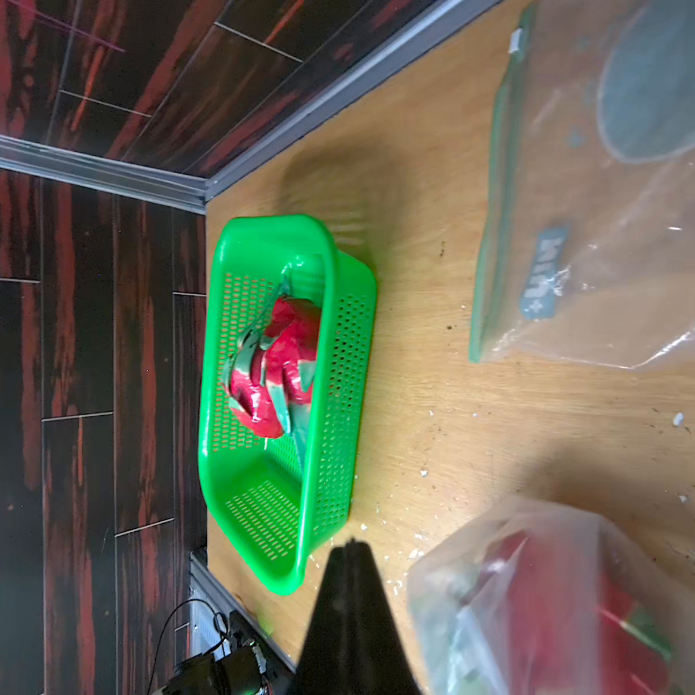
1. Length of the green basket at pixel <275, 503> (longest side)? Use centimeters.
36.8 cm
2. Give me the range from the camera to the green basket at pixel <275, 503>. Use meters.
0.536 m
